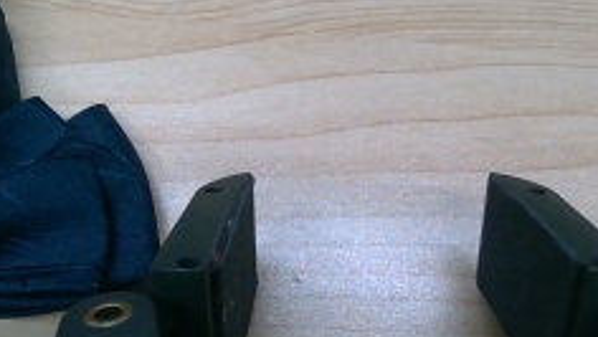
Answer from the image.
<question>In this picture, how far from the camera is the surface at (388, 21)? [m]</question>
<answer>Approx. 0.149 m.</answer>
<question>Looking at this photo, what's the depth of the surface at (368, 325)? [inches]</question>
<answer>Approx. 4.1 in.</answer>
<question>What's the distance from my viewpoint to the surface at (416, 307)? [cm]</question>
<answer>Approx. 10.6 cm.</answer>
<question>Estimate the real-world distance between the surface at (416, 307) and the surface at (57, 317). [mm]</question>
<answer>Approx. 70 mm.</answer>
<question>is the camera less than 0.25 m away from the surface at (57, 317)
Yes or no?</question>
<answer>Yes.</answer>
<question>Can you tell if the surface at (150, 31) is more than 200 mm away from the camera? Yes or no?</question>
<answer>No.</answer>
